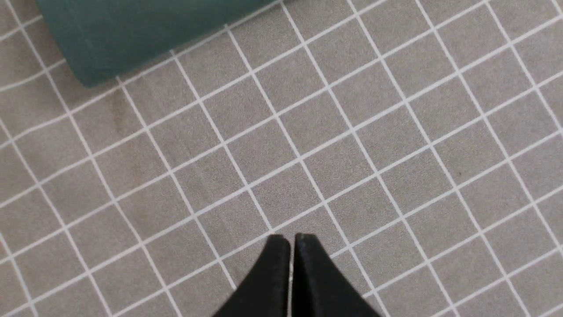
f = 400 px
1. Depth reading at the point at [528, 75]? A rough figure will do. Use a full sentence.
By my estimate, the point at [528, 75] is 32 centimetres from the camera.
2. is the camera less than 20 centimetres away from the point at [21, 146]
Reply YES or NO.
NO
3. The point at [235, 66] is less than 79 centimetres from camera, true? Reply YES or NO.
YES
